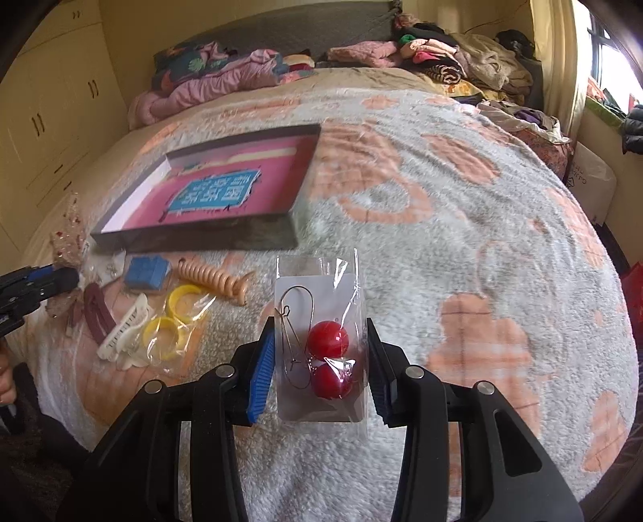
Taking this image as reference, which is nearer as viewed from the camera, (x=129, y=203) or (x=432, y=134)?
(x=129, y=203)

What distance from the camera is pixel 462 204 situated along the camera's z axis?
0.737 feet

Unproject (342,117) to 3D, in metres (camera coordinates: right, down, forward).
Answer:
(0.047, -0.301, 0.443)

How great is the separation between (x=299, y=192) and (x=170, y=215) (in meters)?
0.193

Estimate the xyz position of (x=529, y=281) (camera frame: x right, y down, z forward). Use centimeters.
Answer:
(18.3, 1.5, 15.6)

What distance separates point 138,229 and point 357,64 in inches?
64.12

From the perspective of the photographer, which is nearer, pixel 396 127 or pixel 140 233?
pixel 140 233

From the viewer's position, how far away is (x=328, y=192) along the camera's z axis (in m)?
0.256

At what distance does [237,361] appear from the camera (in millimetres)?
83

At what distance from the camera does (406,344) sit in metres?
0.148

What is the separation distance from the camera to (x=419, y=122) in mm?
401

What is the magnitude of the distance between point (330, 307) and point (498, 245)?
0.583ft

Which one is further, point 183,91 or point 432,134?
point 183,91

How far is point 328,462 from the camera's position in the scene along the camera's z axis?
0.107 m

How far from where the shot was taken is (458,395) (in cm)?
6.5

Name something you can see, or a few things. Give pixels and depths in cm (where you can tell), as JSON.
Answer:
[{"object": "peach spiral hair tie", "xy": [217, 281]}, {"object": "maroon hair clip", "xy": [97, 317]}, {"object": "blue block", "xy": [145, 272], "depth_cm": 18.4}, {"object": "clear bag", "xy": [173, 317]}]

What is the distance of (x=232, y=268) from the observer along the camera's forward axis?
0.681ft

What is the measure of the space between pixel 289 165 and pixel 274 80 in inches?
38.57
